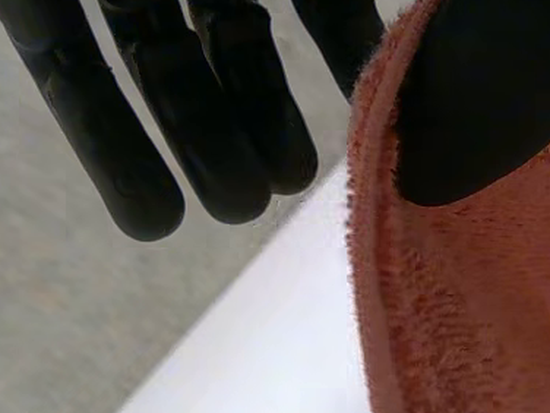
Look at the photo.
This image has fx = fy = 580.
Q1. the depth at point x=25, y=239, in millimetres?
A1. 632

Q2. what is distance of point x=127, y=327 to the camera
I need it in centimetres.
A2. 67

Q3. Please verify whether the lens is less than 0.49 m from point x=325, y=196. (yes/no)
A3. No.

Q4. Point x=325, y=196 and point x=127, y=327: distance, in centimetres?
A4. 28

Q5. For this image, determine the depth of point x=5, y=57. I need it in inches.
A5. 24

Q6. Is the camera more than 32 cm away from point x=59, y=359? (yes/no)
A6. Yes.

